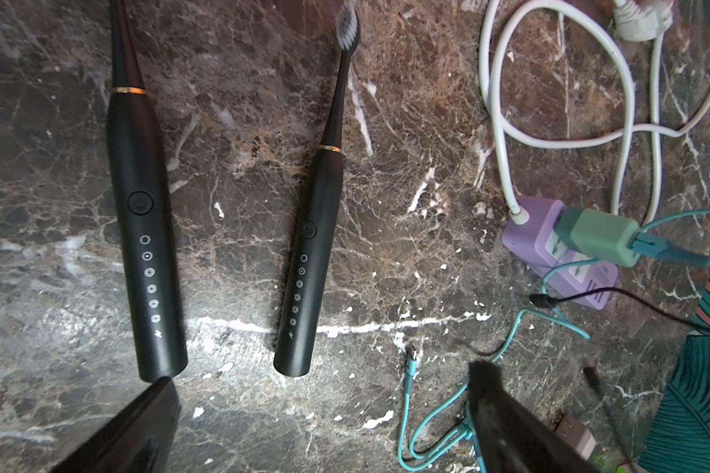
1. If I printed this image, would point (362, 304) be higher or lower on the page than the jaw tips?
Higher.
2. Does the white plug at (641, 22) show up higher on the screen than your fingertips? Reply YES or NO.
YES.
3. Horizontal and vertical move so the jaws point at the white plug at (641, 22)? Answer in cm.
right: 31.1, up: 12.0
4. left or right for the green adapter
right
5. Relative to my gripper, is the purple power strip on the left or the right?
right
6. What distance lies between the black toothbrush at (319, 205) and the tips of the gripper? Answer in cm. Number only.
10.3
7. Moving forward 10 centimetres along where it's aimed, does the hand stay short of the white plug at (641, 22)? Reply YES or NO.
YES.
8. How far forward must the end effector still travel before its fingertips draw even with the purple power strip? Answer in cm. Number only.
16.4
